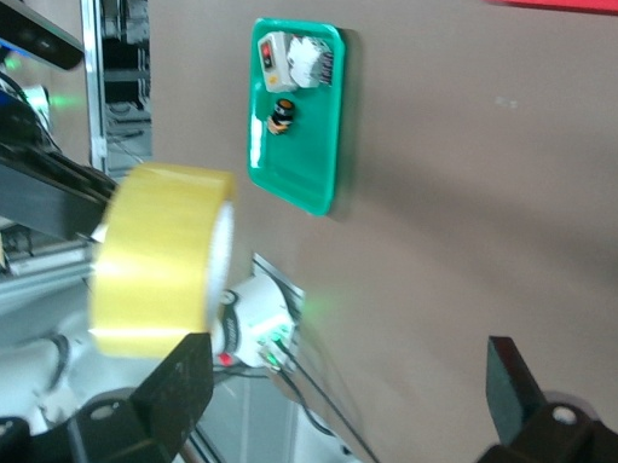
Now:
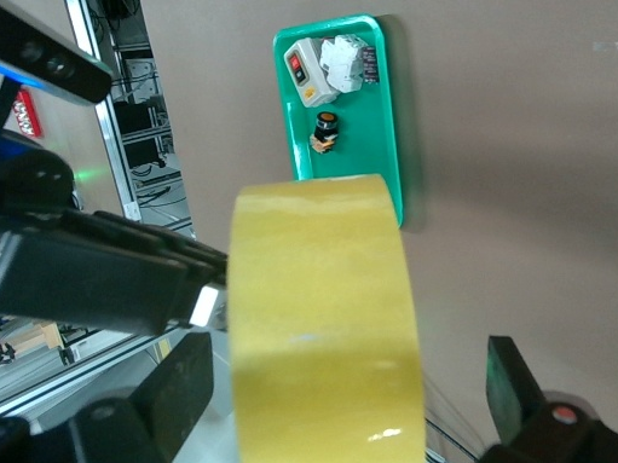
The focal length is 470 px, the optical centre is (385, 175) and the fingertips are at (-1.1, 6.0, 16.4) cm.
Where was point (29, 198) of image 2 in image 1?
[5, 132]
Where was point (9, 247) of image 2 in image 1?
out of view
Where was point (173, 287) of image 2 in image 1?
[85, 213]
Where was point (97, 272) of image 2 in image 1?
[40, 192]
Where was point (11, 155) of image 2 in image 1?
out of view
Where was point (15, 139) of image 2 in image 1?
[3, 90]
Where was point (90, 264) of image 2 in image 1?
[36, 188]
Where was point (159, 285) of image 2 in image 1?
[76, 210]
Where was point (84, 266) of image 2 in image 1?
[32, 187]
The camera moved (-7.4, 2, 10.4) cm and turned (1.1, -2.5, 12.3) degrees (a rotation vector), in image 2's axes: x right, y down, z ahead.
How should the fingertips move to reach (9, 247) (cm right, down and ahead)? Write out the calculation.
Same point in image 1: out of view, so can't triangulate
Estimated depth ≈ 15.0 cm
Right of the camera ≈ -12.2 cm
Down from the camera ≈ 2.3 cm
Offset = (right, down, depth) - fingertips = (-12.2, 2.3, 15.0) - (-1.1, 6.0, 16.4) = (-11.1, -3.7, -1.4) cm
Is that point where the fingertips would close? no
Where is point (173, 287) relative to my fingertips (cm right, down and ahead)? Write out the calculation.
Same point in image 1: (85, 213)
Lens distortion: small
With the camera's turn undone = (85, 213) rotated by (-1.1, 2.5, -12.3) degrees = (128, 280)
Parallax in x = 128 - 173 = -45 px
Pixels from centre = 128 - 385 = -257 px
Depth = (focal length * move right - pixels from centre * move ahead) / parallax = (470 * (-7.4) - (-257) * 10.4) / (-45) = (-3478 - (-2672.8)) / (-45) = -805.2 / (-45) = 17.9 cm
Right of the camera = (x - centre x) * depth / focal length = (173 - 385) * 17.9 / 470 = -8.1 cm
Down from the camera = (y - centre y) * depth / focal length = (287 - 175) * 17.9 / 470 = 4.3 cm
Offset = (right, down, depth) - fingertips = (-8.1, 4.3, 17.9) - (-1.1, 6.0, 16.4) = (-7.0, -1.7, 1.5) cm
Is that point where the fingertips would close? no
